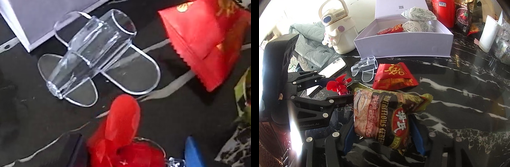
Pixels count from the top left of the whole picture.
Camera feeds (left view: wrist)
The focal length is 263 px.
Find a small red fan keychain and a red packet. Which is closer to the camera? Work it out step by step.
Small red fan keychain: at (122, 163), depth: about 10.6 cm
Red packet: at (205, 35), depth: about 13.6 cm
Compare the depths: 10.6 < 13.6
Closer to the camera: small red fan keychain
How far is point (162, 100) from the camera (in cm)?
14.5
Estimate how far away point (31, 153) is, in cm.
12.9
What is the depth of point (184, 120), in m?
0.138
